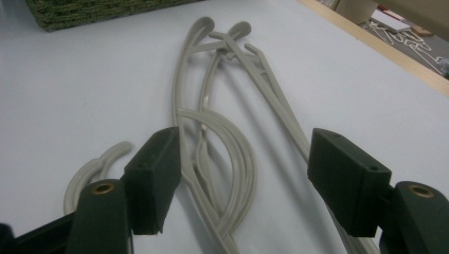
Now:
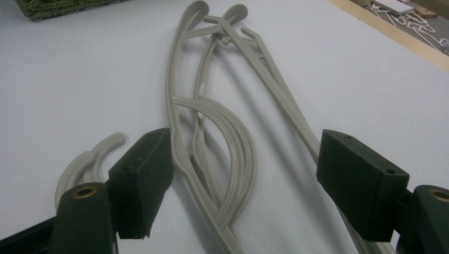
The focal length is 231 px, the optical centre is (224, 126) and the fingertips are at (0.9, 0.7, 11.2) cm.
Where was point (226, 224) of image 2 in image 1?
[227, 233]
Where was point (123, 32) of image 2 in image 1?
[131, 44]
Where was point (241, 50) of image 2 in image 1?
[244, 65]
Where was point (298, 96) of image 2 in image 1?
[297, 111]
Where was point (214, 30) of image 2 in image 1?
[219, 45]
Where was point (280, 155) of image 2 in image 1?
[279, 167]
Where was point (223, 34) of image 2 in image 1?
[228, 49]
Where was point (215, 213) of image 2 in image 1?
[217, 222]
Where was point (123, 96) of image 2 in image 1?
[130, 106]
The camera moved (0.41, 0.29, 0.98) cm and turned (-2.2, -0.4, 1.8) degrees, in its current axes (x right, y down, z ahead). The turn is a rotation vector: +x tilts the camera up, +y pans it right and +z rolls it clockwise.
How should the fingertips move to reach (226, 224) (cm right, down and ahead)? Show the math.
Match in image 1: (227, 233)
Lens distortion: small
Without the rotation = (227, 233) rotated by (2.2, 0.4, -1.8) degrees = (232, 222)
Parallax in x = 232 - 226 = 6 px, too small to triangulate
Depth ≈ 16.2 cm
Right of the camera = (x - centre x) * depth / focal length = (226 - 224) * 16.2 / 231 = 0.1 cm
Down from the camera = (y - centre y) * depth / focal length = (224 - 126) * 16.2 / 231 = 6.9 cm
From the fingertips = (right, down, depth) - fingertips = (0.1, 6.9, 16.2) - (0.9, 0.7, 11.2) = (-0.8, 6.2, 5.0) cm
Between the fingers? no
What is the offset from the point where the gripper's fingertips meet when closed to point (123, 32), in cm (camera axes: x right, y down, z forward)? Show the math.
Match in image 1: (131, 44)
Lens distortion: small
Without the rotation = (131, 44) rotated by (2.2, 0.4, -1.8) degrees = (129, 37)
Parallax in x = 129 - 123 = 6 px, too small to triangulate
Depth ≈ 28.4 cm
Right of the camera ≈ -12.5 cm
Down from the camera ≈ -11.7 cm
From the fingertips = (right, down, depth) - fingertips = (-12.5, -11.7, 28.4) - (0.9, 0.7, 11.2) = (-13.4, -12.4, 17.2) cm
Between the fingers? no
